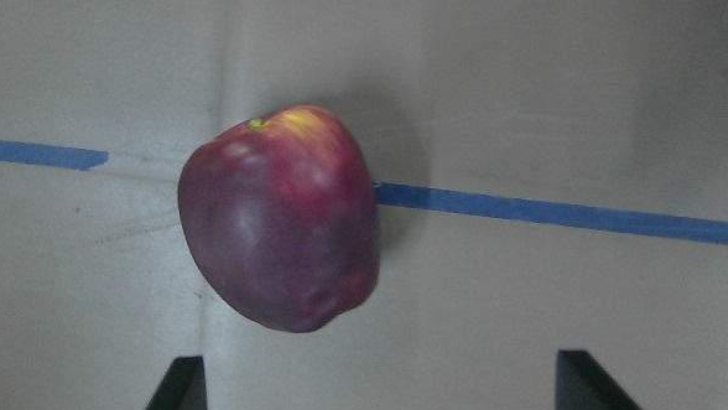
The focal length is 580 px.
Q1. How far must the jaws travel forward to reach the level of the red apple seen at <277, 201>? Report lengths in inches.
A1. approx. 1.2 inches

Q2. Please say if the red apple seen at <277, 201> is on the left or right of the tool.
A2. left

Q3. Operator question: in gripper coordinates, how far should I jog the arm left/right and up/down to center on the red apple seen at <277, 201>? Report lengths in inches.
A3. left 1.2 inches; up 1.6 inches

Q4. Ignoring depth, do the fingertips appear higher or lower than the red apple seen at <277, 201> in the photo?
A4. lower

